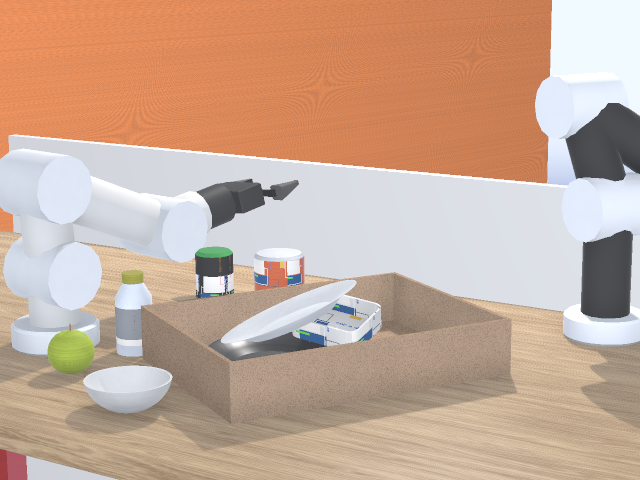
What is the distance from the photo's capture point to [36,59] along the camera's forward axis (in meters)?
4.890

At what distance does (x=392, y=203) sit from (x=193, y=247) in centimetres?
41.4

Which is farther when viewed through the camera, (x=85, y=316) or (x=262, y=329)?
(x=85, y=316)

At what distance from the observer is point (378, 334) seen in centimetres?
200.4

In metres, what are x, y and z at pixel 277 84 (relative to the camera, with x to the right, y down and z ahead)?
(-0.174, -0.638, 5.711)

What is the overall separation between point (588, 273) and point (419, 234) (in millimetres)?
440

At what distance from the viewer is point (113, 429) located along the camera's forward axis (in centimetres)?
163.3

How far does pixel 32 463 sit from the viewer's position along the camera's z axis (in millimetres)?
2964

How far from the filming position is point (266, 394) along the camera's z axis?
65.45 inches

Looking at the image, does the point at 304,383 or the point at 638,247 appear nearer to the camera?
the point at 304,383

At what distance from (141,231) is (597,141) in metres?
0.669

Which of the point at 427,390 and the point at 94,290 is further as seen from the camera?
the point at 94,290

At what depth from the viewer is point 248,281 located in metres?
2.334

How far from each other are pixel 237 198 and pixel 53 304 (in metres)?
0.382

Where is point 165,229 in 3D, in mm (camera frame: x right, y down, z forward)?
(-228, -15, 2054)

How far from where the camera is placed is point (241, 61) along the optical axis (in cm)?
555.6

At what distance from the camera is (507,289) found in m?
2.273

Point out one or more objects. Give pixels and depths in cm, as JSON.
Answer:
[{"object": "bottle", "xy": [130, 313], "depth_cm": 190.5}, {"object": "bowl", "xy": [128, 382], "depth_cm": 174.9}]
